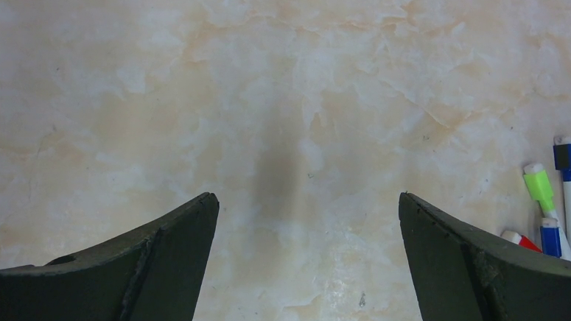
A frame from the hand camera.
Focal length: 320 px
Tell me how much farther the gripper must advance to line up with the green cap at (538, 184).
=> 0.075 metres
Give the lateral move that would center the gripper on the green cap at (538, 184).
=> right: 0.195 metres
